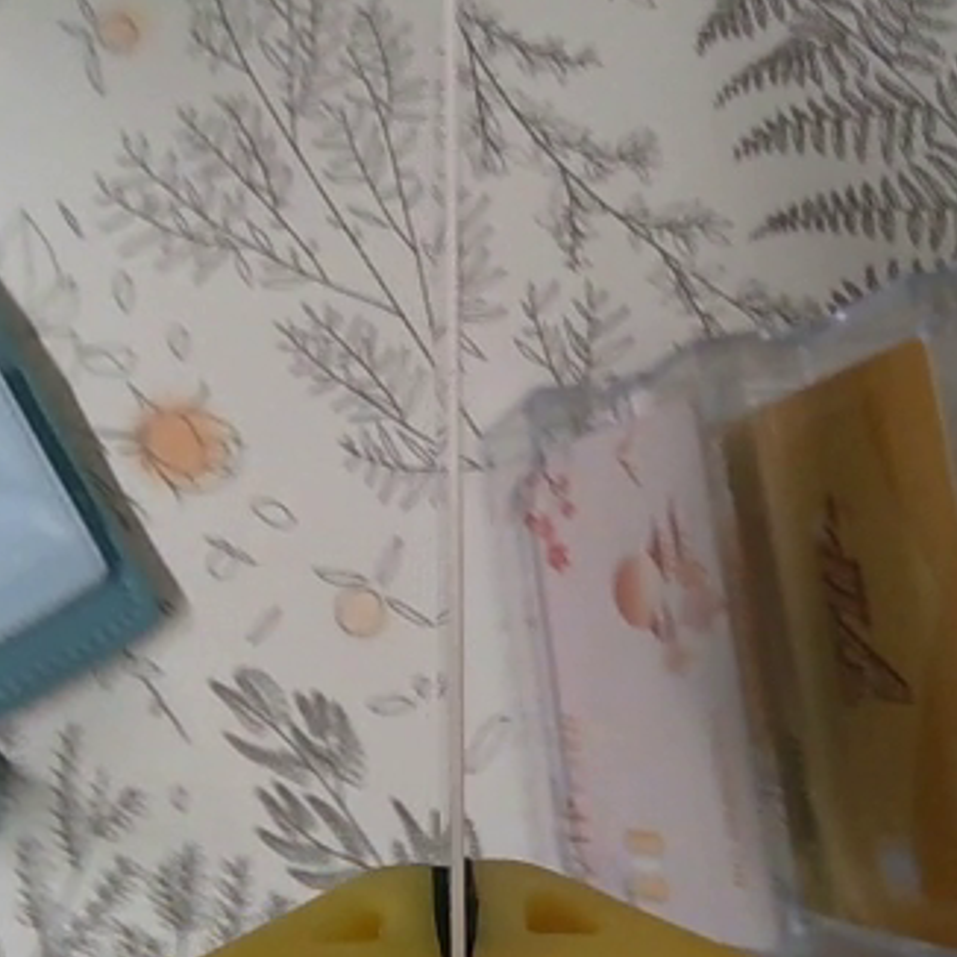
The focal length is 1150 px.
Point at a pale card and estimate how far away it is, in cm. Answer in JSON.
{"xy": [623, 664], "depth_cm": 19.8}
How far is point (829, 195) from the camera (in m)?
0.243
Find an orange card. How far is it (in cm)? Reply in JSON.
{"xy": [882, 635], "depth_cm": 17.0}
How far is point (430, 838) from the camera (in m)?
0.217
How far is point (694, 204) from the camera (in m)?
0.241
